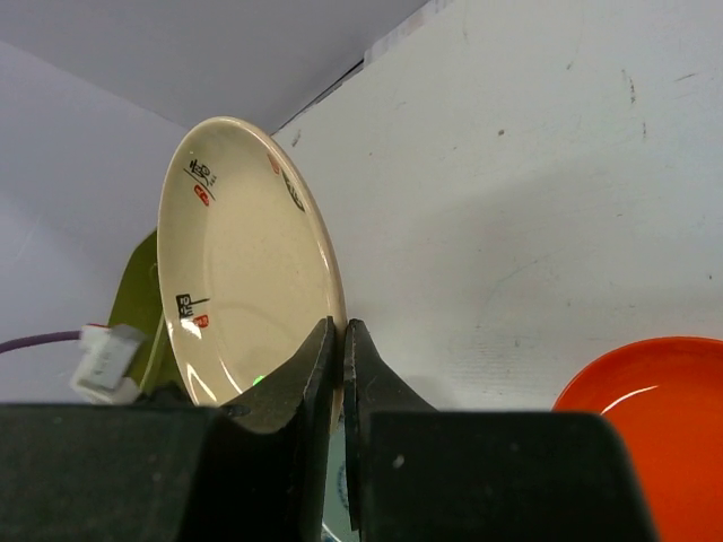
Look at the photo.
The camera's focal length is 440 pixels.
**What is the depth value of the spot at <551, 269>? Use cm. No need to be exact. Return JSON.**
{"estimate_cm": 32}

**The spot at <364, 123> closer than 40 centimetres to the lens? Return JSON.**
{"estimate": false}

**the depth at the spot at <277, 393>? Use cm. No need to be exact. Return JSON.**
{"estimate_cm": 8}

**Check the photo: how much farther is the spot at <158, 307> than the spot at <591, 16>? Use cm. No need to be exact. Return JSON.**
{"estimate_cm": 47}

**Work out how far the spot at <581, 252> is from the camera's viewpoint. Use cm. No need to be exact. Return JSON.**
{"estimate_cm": 31}

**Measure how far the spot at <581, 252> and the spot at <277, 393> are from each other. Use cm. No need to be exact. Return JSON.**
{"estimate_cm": 29}

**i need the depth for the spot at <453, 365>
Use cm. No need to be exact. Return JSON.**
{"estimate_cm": 37}

